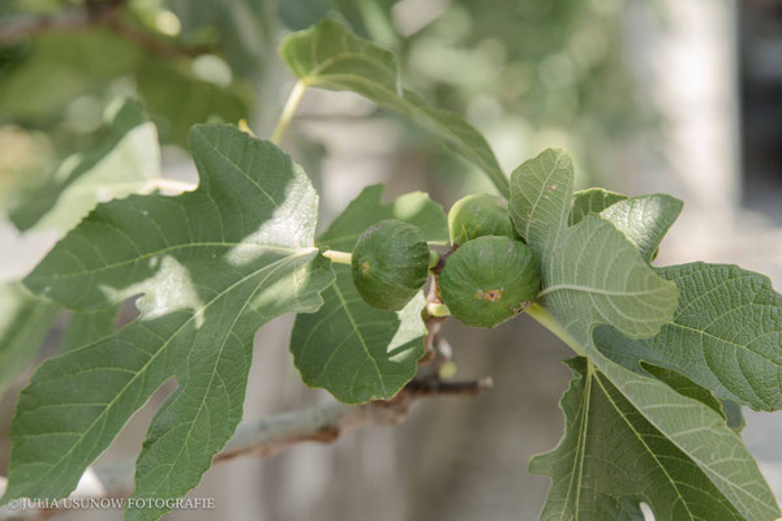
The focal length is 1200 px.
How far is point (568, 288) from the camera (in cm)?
38.6
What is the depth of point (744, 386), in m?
0.389
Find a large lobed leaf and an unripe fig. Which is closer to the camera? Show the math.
Large lobed leaf: pixel (379, 85), depth ≈ 48.2 cm
Unripe fig: pixel (489, 280), depth ≈ 38.8 cm
Compare the depths: 38.8 < 48.2
Answer: unripe fig
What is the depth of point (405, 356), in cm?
43.5
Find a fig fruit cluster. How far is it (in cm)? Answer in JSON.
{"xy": [465, 272], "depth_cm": 39.8}
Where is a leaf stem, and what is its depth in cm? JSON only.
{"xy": [288, 112], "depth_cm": 52.8}
